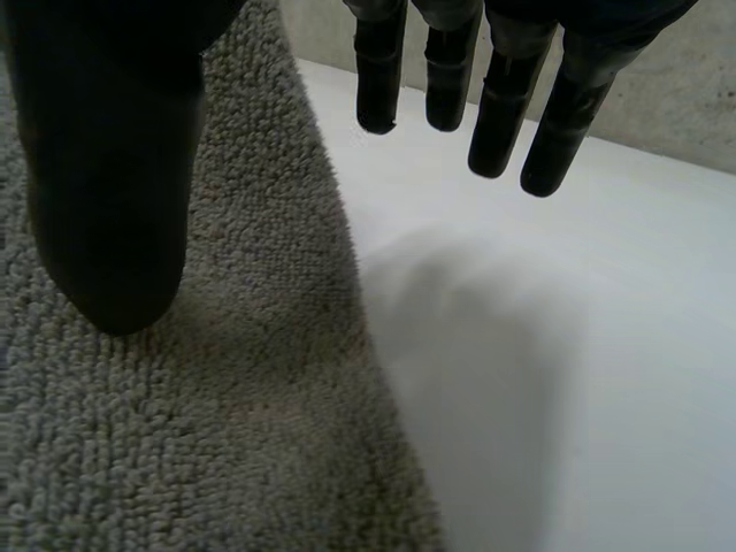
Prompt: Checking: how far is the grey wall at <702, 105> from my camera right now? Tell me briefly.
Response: 497 mm.

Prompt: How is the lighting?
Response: The light is fairly dim, with a soft shadow of the hand falling on the white surface.

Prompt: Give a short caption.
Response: A black robot hand above a grey textured cloth and a white surface.

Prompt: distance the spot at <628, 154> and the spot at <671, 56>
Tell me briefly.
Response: Roughly 111 mm.

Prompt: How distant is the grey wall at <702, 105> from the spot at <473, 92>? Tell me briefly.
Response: It's about 270 mm.

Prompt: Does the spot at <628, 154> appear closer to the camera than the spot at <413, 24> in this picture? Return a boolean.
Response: true

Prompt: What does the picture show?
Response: Black robotic fingers hover over a white surface partly covered by a grey, looped-texture cloth, with a grey concrete-like surface behind.

